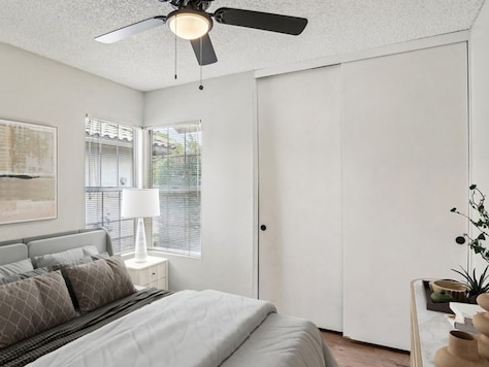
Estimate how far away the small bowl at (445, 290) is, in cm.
181.8
